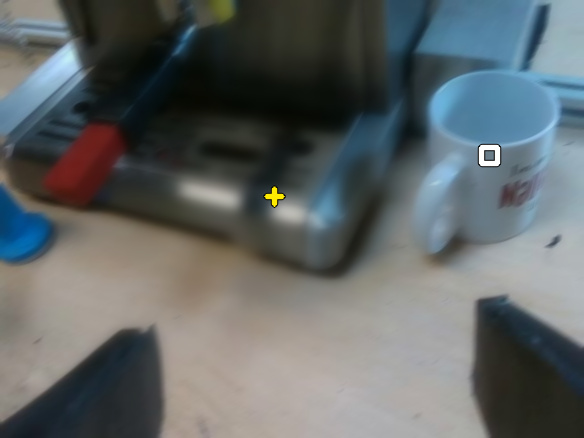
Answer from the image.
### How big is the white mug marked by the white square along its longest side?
12.3 centimetres

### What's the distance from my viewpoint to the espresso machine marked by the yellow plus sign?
39.8 centimetres

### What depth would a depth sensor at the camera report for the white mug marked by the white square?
35.1 centimetres

